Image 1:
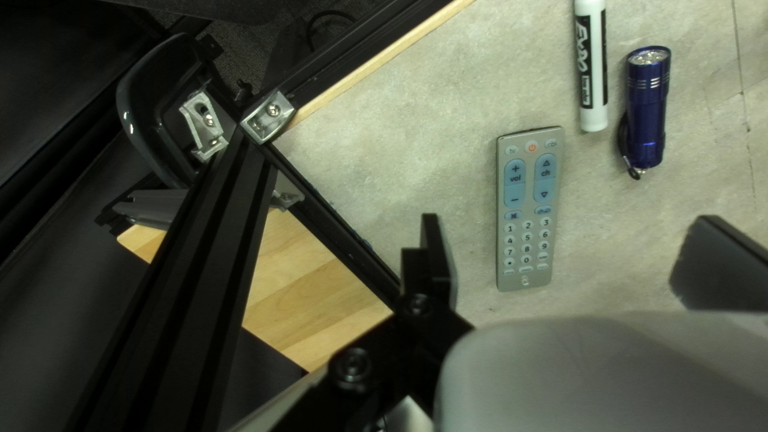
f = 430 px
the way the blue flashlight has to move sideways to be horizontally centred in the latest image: left.
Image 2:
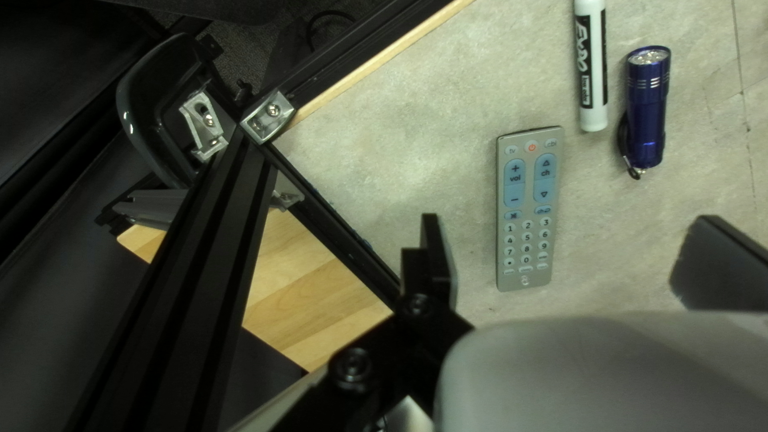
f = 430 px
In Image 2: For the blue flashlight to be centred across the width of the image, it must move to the left.
